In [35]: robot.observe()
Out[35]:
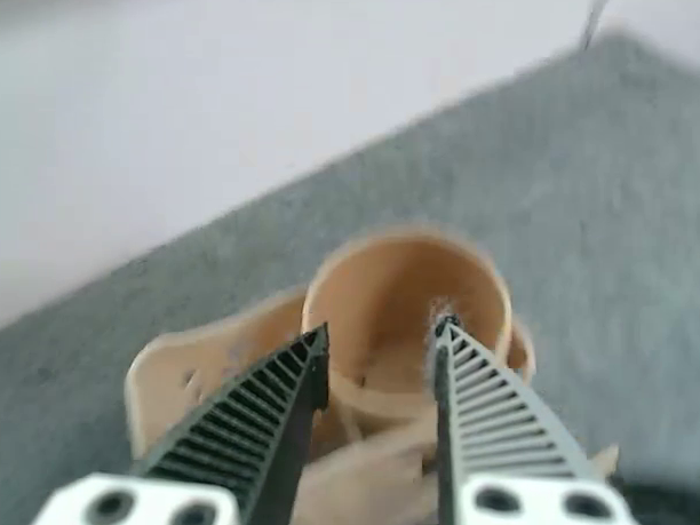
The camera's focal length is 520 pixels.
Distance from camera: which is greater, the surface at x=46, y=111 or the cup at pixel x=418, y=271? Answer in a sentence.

The surface at x=46, y=111 is the farther one.

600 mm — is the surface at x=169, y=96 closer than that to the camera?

Yes.

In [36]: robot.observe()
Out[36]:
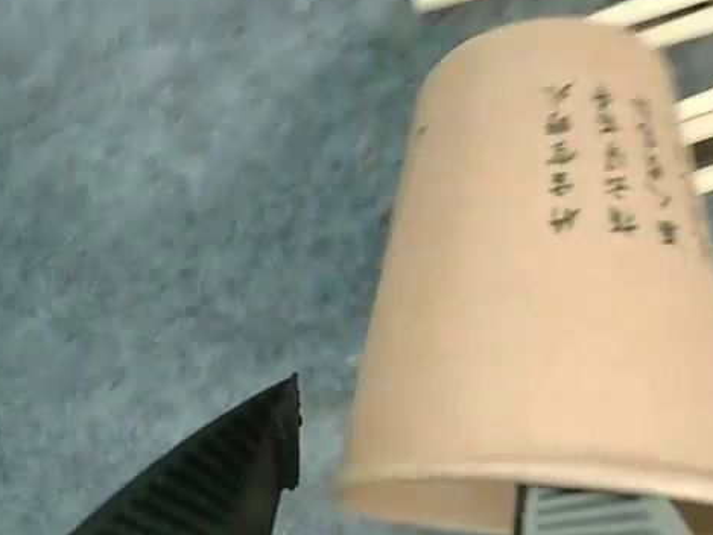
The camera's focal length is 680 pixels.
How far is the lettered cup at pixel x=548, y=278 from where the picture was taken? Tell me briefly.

Somewhere near 107 mm.

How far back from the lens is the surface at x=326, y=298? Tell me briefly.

Close to 189 mm.

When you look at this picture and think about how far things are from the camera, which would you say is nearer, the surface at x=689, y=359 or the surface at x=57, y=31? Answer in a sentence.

I'd say the surface at x=689, y=359.

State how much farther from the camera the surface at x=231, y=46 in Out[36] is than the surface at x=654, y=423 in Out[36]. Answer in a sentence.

I'd say 82 mm.

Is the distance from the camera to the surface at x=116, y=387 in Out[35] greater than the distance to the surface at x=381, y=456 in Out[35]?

Yes.

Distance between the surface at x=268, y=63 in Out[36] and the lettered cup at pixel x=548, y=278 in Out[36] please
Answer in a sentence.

My estimate is 102 mm.

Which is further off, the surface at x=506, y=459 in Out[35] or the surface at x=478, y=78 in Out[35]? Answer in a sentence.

That would be the surface at x=478, y=78 in Out[35].

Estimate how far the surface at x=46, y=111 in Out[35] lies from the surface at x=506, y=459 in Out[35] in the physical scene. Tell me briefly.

Around 362 mm, point to point.

